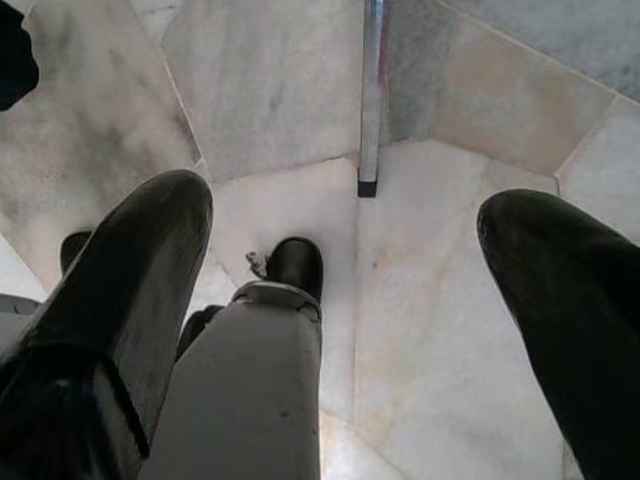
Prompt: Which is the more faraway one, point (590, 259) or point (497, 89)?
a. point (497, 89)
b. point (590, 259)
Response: a

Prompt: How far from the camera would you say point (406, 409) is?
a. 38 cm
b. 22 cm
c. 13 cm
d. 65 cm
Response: d

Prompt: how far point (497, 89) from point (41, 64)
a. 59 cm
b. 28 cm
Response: a

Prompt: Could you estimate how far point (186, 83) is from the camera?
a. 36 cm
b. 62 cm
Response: b

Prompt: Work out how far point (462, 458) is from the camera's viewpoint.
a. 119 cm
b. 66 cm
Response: b

